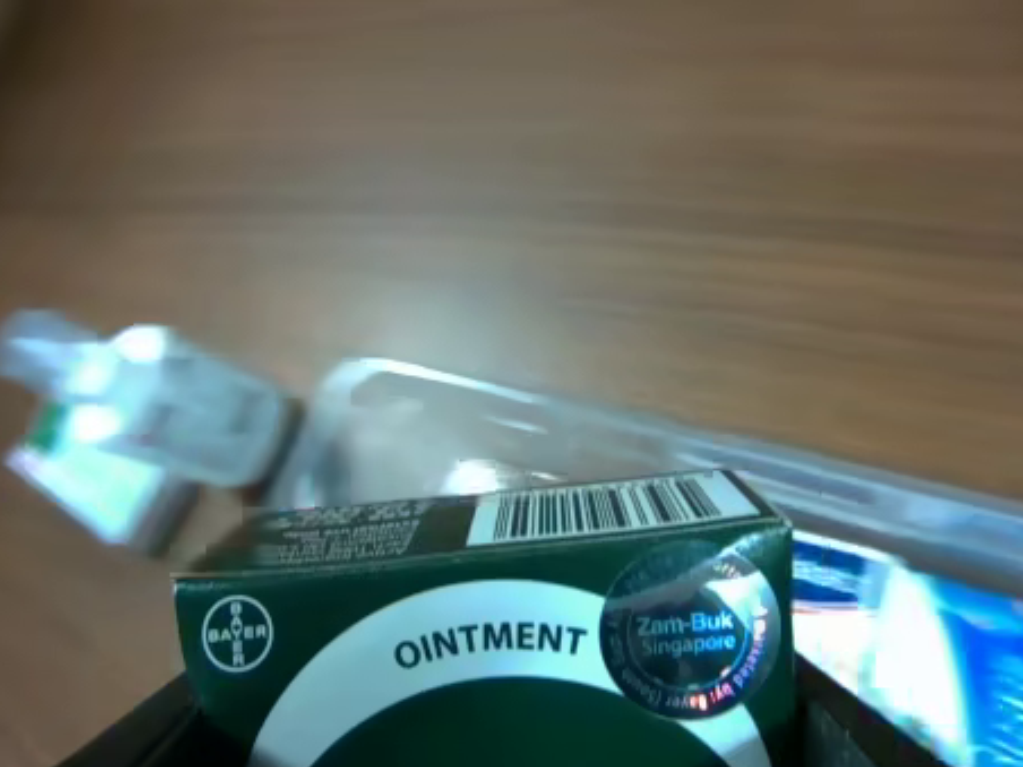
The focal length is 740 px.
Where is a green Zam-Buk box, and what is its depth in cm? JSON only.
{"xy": [510, 652], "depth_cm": 7.4}
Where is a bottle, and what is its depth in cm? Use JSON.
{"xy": [166, 406], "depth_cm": 34.1}
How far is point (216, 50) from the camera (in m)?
0.561
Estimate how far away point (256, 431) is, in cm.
39.4
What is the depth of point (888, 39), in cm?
35.8
